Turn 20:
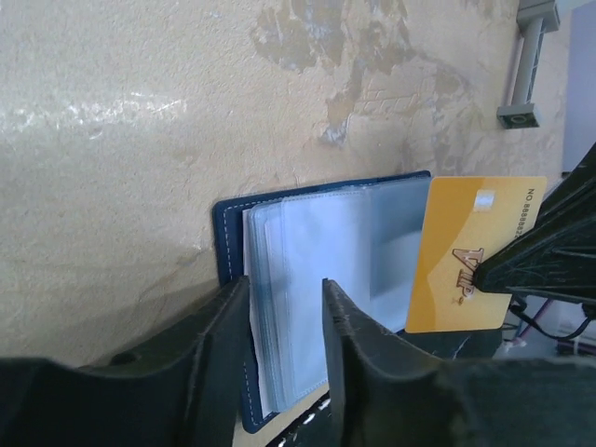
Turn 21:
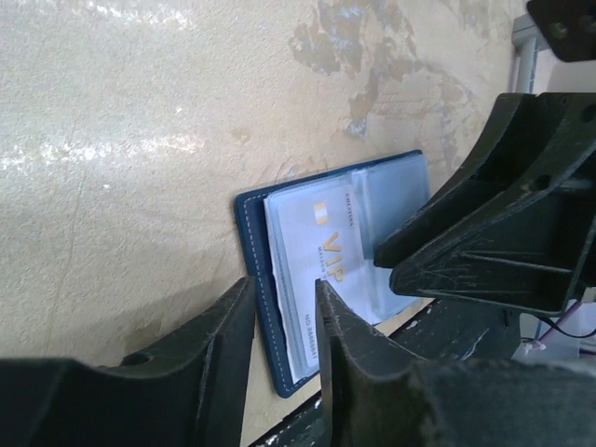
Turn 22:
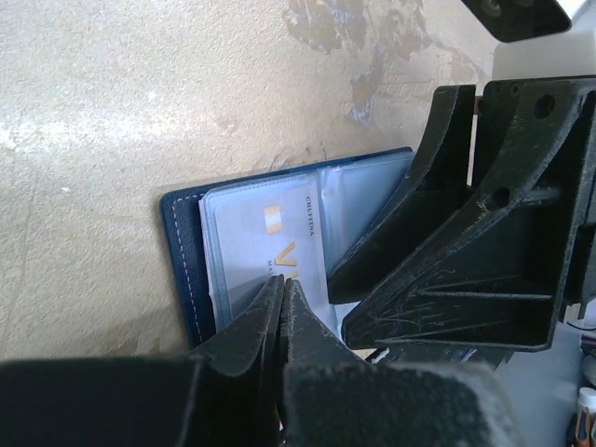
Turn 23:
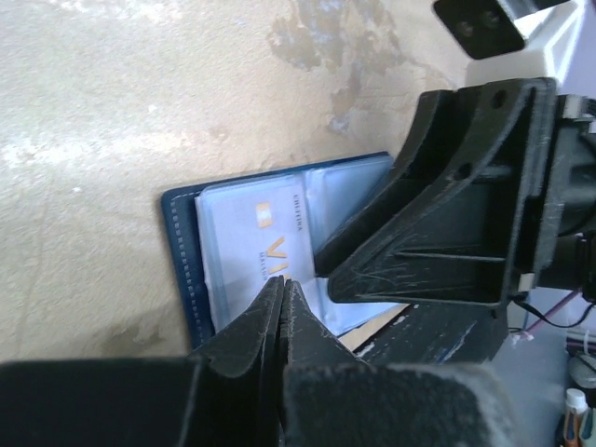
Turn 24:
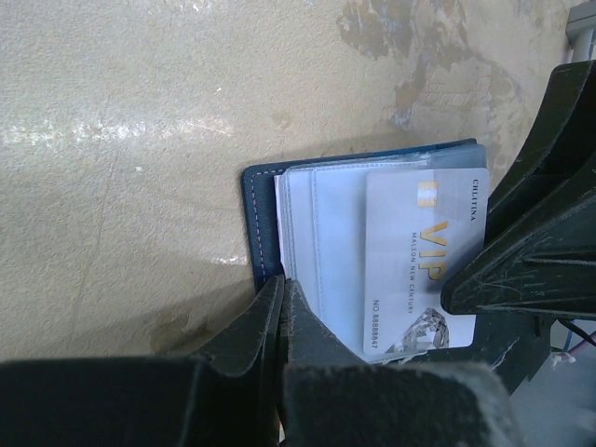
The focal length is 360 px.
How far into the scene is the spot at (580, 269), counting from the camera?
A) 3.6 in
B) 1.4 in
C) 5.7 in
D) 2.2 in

C) 5.7 in

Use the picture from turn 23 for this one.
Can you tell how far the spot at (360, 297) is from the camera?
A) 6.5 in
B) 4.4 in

A) 6.5 in

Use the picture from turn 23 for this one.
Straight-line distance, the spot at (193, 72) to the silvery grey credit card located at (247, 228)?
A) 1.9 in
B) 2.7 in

B) 2.7 in

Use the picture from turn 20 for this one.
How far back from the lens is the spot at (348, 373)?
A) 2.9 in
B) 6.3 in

A) 2.9 in

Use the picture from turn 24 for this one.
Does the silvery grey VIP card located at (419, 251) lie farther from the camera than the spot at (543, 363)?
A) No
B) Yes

A) No

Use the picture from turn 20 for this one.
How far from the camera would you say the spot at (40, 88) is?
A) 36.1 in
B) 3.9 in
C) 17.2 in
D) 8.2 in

B) 3.9 in

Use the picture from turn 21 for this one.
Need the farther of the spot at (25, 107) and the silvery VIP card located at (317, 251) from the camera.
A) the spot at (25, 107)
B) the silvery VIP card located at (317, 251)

B) the silvery VIP card located at (317, 251)

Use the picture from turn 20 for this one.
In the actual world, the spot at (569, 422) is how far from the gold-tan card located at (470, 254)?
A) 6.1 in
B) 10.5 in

A) 6.1 in

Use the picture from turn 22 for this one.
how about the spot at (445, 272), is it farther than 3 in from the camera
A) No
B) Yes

B) Yes

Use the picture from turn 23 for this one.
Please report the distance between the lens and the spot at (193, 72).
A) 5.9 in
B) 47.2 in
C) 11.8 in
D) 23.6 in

A) 5.9 in

